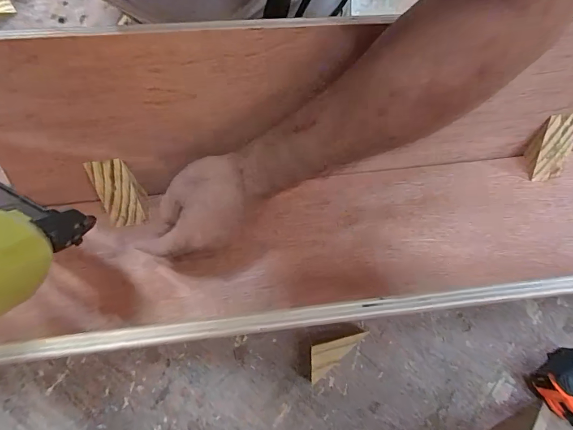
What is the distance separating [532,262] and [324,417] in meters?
0.283

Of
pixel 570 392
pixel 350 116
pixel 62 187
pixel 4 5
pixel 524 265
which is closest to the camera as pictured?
pixel 350 116

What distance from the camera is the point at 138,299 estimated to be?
1.299ft

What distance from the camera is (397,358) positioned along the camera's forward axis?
36.2 cm

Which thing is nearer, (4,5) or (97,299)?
(97,299)

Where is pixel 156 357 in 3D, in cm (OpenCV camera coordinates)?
(-13.7, 15.4, 38.4)

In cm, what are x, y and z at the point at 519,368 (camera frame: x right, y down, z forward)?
(24.9, 16.3, 34.6)

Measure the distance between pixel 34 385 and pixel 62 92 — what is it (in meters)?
0.299

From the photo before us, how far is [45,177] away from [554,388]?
1.792ft

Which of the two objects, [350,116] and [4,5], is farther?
[4,5]

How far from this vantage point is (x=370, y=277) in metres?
0.378

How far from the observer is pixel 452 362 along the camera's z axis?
355 mm

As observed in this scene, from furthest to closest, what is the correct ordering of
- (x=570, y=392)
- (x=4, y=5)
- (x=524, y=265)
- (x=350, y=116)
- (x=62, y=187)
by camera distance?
(x=4, y=5) → (x=62, y=187) → (x=524, y=265) → (x=570, y=392) → (x=350, y=116)

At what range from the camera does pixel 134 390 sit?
375 millimetres

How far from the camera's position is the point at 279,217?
1.316ft

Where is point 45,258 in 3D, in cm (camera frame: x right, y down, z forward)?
(-16.8, 3.1, 26.4)

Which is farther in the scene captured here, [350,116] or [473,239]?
[473,239]

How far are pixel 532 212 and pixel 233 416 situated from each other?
0.401 m

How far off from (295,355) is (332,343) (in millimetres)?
53

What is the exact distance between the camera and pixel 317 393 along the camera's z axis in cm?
35.8

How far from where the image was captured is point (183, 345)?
1.266 feet

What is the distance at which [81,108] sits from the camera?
32.1 centimetres
